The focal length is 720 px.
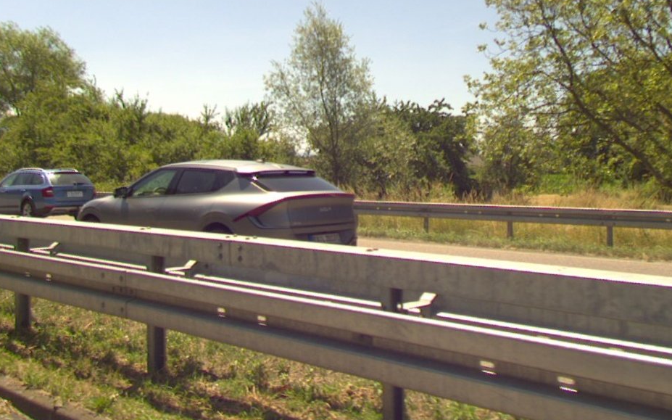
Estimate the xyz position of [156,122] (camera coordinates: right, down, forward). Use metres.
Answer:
(-7.95, -3.80, 31.93)

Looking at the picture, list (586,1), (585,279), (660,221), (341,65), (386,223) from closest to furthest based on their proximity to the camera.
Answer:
(386,223), (585,279), (660,221), (586,1), (341,65)

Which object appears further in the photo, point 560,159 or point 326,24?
point 326,24

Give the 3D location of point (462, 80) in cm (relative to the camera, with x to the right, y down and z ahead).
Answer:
(384, -380, 2175)

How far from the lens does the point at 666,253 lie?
1210 cm

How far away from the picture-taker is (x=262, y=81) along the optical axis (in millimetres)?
25539

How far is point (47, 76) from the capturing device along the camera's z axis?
50.0 meters

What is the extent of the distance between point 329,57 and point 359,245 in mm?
19169

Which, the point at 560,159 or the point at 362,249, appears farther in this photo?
the point at 560,159

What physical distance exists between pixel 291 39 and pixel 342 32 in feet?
6.98

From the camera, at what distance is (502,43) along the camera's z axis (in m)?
22.1

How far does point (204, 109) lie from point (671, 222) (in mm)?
25332

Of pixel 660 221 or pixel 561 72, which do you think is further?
pixel 561 72

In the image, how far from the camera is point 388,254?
6.90 metres

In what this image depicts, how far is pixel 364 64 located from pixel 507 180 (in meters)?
30.6

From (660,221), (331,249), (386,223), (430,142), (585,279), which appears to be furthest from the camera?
(430,142)

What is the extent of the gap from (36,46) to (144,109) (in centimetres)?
2140

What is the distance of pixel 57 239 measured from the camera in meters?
16.1

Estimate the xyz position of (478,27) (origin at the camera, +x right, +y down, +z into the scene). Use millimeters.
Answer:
(4419, -5493, 22139)

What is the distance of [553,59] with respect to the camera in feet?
79.1

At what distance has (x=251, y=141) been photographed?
28143mm

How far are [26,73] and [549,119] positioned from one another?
3760cm

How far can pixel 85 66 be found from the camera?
51.7 metres
